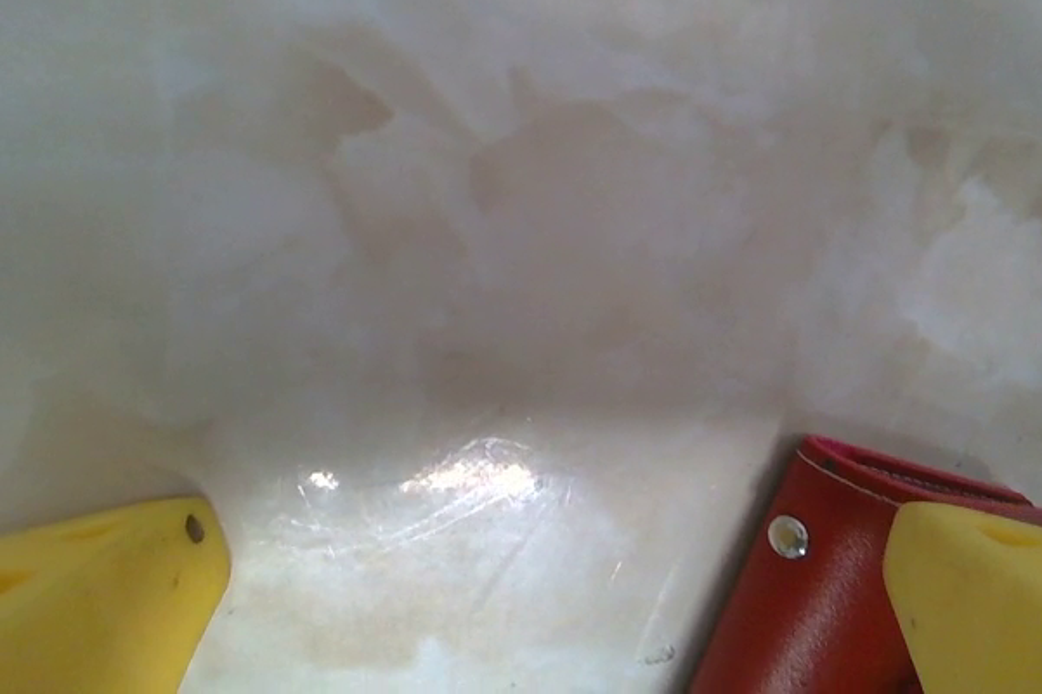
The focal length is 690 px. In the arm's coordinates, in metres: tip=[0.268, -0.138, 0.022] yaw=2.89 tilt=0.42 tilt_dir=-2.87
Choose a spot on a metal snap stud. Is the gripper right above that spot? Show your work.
Metal snap stud: at (789, 536)
Where the gripper would land: (517, 484)
Gap right in the picture ≈ 0.047 m
Gap up in the picture ≈ -0.016 m
Picture right, in the arm's axes = (cos(yaw), sin(yaw)) = (cos(2.89), sin(2.89)) = (-0.969, 0.249)
Picture up, in the arm's axes = (-sin(yaw), cos(yaw)) = (-0.249, -0.969)
Move = gap right × picture right + gap up × picture up = 0.047 × (-0.969, 0.249) + (-0.016) × (-0.249, -0.969) = (-0.042, 0.027) m
Target = tip + move = (0.268, -0.138) + (-0.042, 0.027) = (0.226, -0.111) m
Length of the move = √((-0.042)² + 0.027²) = 0.050 m
Lined up (within 0.02 m)? 0.050 ≥ 0.02, so no
